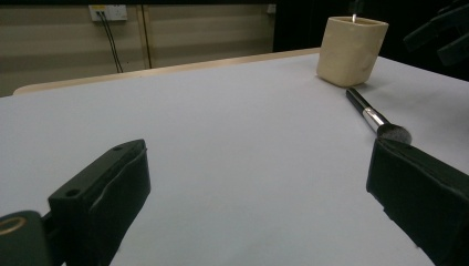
> What's the actual width across the cup?
99 millimetres
> Which is nearer to us in this shot, the makeup brush seen at 389,131 or the cup?
the makeup brush
